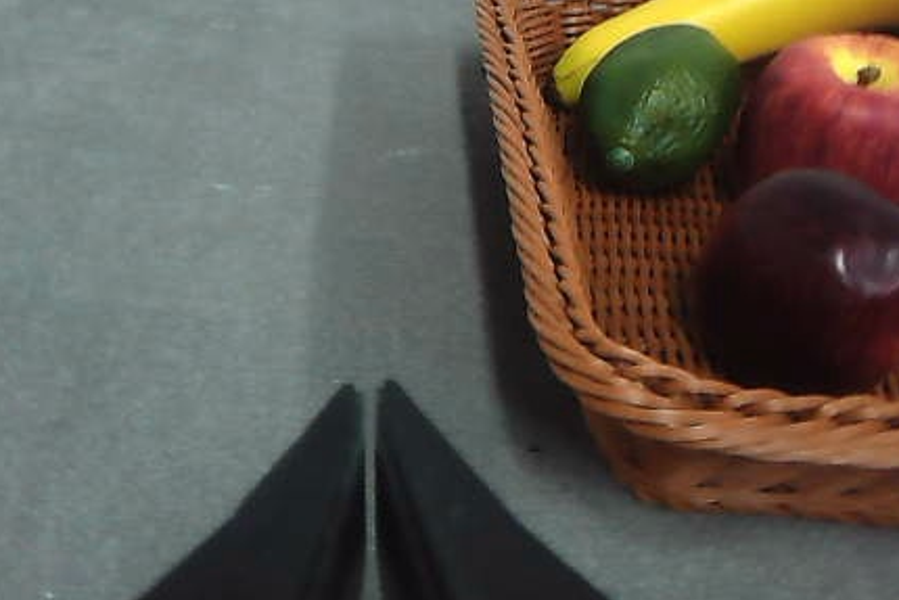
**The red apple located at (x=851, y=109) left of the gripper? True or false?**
false

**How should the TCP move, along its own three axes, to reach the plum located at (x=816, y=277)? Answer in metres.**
right: 0.117 metres, then down: 0.041 metres, then forward: 0.124 metres

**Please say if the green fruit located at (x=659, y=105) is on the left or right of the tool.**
right

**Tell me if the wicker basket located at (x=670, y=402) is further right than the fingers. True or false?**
true

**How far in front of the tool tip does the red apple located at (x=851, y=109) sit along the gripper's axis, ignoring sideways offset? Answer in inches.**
7.9 inches

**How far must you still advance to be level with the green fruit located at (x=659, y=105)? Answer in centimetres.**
23.0 centimetres

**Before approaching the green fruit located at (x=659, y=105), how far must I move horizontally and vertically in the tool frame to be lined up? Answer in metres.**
right: 0.104 metres, then down: 0.024 metres

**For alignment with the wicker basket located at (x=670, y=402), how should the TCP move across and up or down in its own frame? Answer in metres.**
right: 0.065 metres, then down: 0.049 metres

